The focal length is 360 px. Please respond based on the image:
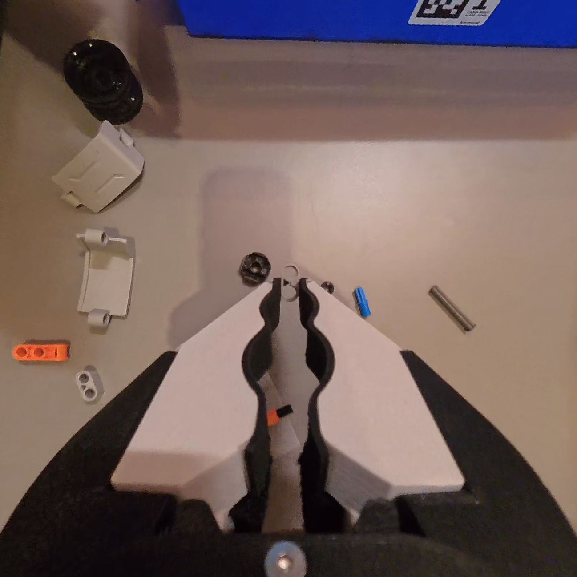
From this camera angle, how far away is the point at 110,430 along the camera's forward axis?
7.0 centimetres

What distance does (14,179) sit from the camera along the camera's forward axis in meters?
0.19

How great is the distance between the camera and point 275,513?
180 mm

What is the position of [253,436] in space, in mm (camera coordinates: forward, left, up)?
(69, 7, -30)

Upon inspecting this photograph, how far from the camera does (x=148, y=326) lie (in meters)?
0.19

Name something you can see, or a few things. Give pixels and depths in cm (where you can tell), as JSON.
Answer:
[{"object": "black wheel", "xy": [103, 79], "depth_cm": 18.9}, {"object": "grey axle", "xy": [451, 308], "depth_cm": 19.5}, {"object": "small grey two-hole connector", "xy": [290, 272]}, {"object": "orange beam", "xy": [41, 351], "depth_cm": 17.9}, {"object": "blue pin", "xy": [362, 300], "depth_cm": 19.2}]

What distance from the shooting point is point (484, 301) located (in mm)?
201

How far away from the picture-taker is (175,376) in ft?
0.28

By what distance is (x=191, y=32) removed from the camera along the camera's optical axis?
0.20 m

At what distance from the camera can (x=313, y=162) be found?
20.5 centimetres

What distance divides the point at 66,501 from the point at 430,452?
66 mm

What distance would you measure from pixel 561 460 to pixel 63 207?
0.998ft

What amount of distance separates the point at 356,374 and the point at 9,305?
18.8 centimetres

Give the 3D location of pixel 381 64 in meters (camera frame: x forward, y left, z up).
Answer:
(0.214, -0.052, 0.124)
